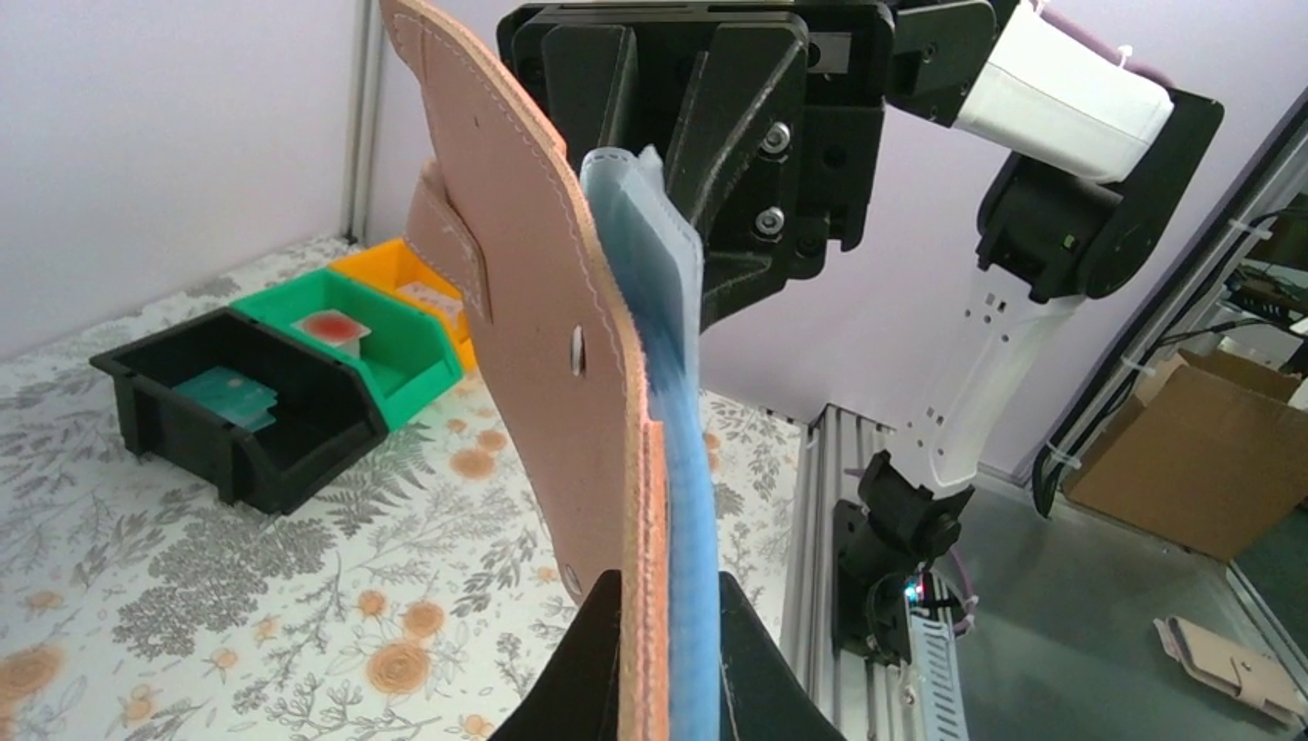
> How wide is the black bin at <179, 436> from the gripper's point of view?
roughly 13.2 cm
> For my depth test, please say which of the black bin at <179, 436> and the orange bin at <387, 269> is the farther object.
the orange bin
